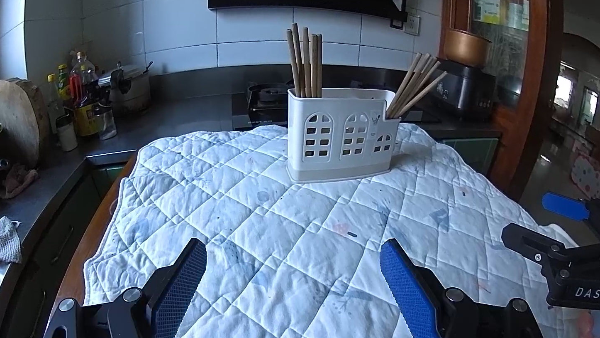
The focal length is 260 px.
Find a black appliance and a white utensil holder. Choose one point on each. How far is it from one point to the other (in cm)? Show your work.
Black appliance: pixel (466, 91), depth: about 81.2 cm
White utensil holder: pixel (342, 136), depth: about 39.1 cm
Gap across the image: about 67.3 cm
Depth gap = 81.2 - 39.1 = 42.1 cm
Straight-line distance = sqrt(gap across the image^2 + depth gap^2) = sqrt(67.3^2 + 42.1^2) = 79.4 cm
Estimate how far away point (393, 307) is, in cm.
22.2
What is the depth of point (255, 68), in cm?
102.5
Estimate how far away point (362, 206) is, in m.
0.37
